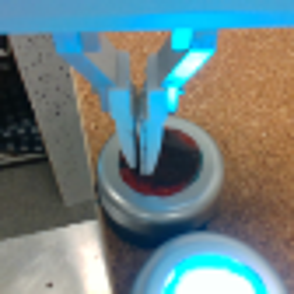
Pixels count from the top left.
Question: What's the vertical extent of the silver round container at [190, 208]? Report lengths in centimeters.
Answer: 4.0 cm.

